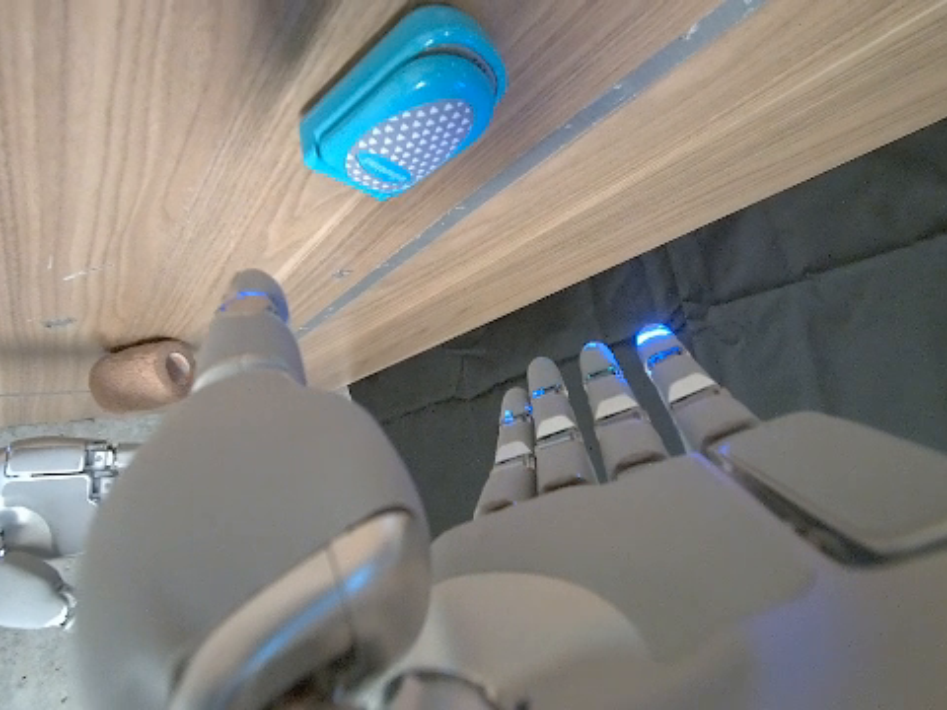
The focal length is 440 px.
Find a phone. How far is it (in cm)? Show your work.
Pixel: (399, 103)
Endpoints: (336, 179), (485, 34)
Apparent size = √((485 - 336)² + (179 - 34)²) = 208 px
True size ≈ 8.2 cm
Depth = focal length · true size / apparent size = 440 · 8.2 / 208 = 17.3 cm
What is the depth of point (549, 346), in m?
0.67
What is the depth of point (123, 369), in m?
0.42
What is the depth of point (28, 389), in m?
0.51
